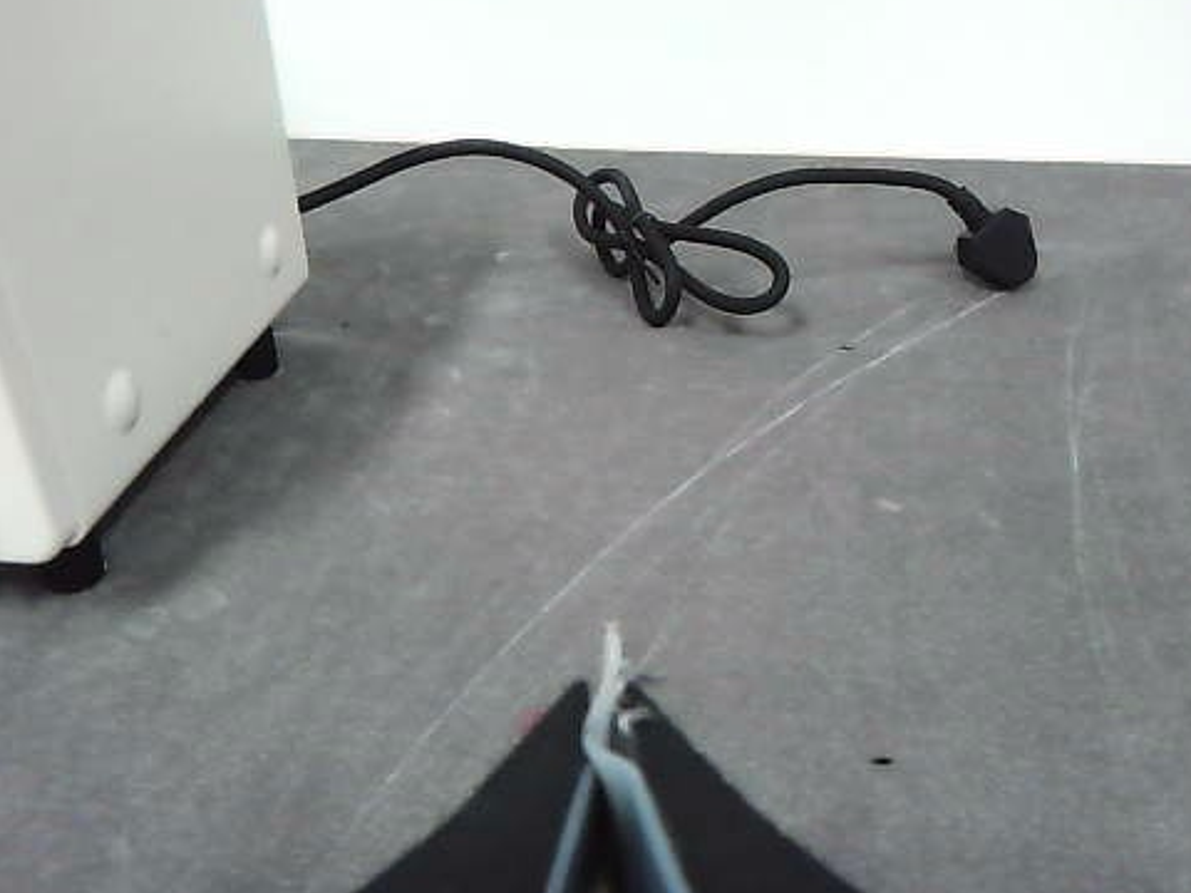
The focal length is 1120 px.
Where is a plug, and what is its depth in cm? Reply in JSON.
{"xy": [996, 244], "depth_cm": 52.5}
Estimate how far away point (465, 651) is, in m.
0.32
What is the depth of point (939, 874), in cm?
25.6
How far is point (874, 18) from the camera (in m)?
0.66
